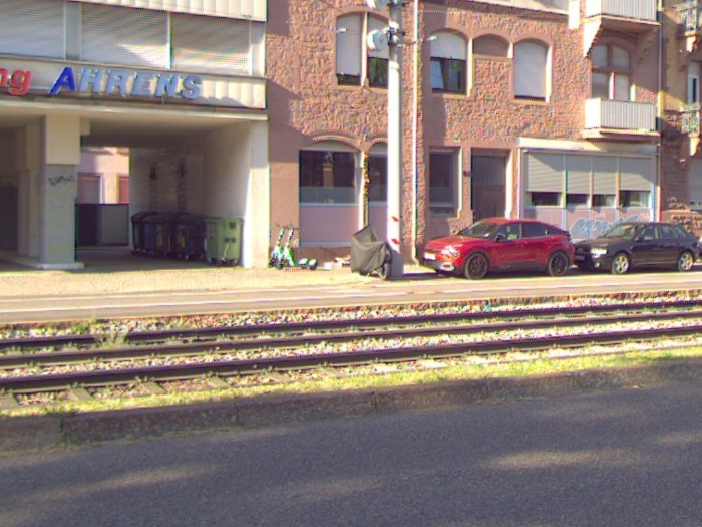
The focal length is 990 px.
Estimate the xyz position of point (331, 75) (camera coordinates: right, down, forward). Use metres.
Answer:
(-0.52, -5.17, 28.20)

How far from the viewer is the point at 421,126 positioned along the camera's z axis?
29594 millimetres

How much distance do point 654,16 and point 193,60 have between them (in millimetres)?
16555

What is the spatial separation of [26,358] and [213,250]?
16.4 m

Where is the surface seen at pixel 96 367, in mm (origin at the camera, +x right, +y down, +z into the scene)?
(-2505, 983, 10196)

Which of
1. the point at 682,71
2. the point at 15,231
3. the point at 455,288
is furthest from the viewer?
the point at 682,71

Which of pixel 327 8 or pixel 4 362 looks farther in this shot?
pixel 327 8

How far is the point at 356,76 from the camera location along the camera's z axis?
28.6 m

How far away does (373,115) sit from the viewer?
28951 millimetres

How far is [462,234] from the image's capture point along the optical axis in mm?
25171

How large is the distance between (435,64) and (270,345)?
2018 centimetres

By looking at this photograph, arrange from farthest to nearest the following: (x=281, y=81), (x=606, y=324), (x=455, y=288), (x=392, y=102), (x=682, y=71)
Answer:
(x=682, y=71) → (x=281, y=81) → (x=392, y=102) → (x=455, y=288) → (x=606, y=324)

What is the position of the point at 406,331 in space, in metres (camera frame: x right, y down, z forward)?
(0.77, 0.88, 13.38)

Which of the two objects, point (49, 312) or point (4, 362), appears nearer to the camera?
point (4, 362)

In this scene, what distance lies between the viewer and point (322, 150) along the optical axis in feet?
113

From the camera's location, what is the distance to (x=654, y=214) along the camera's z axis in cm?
2822

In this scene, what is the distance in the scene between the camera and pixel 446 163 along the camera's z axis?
99.6 feet

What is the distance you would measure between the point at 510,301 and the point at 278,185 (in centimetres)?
1193

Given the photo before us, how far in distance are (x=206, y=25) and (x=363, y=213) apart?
684 cm

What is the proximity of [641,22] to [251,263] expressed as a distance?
15911 millimetres

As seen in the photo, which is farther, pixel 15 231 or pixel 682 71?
pixel 682 71

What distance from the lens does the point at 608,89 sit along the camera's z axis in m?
32.9

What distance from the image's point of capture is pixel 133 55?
25922 mm
